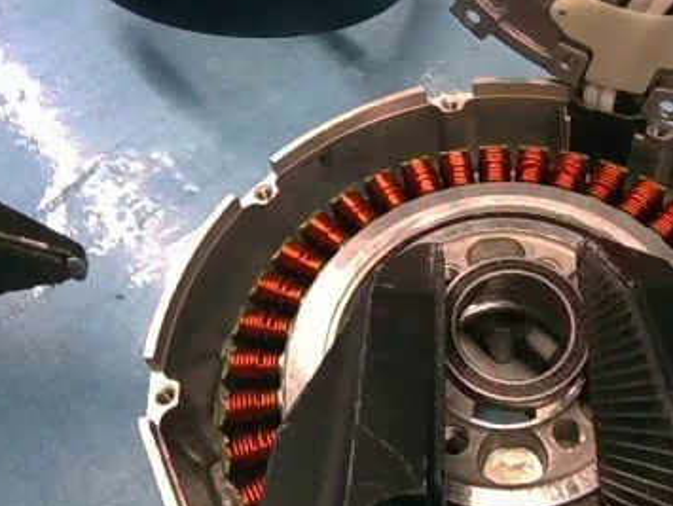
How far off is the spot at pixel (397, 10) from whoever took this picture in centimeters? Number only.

20.2

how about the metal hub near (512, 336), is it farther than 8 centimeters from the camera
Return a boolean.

True

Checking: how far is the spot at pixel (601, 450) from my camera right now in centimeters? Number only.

8.8

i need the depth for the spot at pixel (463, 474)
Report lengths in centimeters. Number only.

9.4

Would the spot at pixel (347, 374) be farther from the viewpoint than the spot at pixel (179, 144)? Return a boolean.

False

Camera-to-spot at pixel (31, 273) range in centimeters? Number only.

12.9

